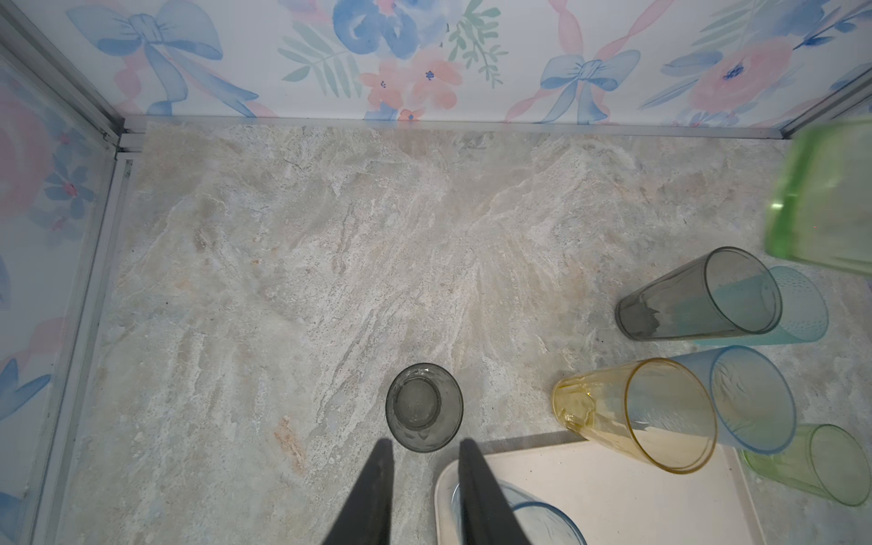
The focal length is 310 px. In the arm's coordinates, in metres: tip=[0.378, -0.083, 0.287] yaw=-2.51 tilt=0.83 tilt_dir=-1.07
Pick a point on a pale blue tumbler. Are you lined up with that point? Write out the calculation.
Pale blue tumbler: pixel (761, 430)
Where the gripper would land if lowered straight down: (398, 411)
Offset right in the picture ≈ 0.325 m
Offset up in the picture ≈ -0.013 m
Picture right, in the arm's axes = (cos(yaw), sin(yaw)) = (cos(-2.51), sin(-2.51)) = (-0.807, -0.590)
Picture up, in the arm's axes = (-sin(yaw), cos(yaw)) = (0.590, -0.807)
Move = offset right × picture right + offset up × picture up = 0.325 × (-0.807, -0.590) + (-0.013) × (0.590, -0.807) = (-0.270, -0.181) m
Target = tip + move = (0.378, -0.083) + (-0.270, -0.181) = (0.108, -0.264) m
Length of the move = √((-0.270)² + (-0.181)²) = 0.325 m
Lined up (within 0.02 m)? 0.325 ≥ 0.02, so no
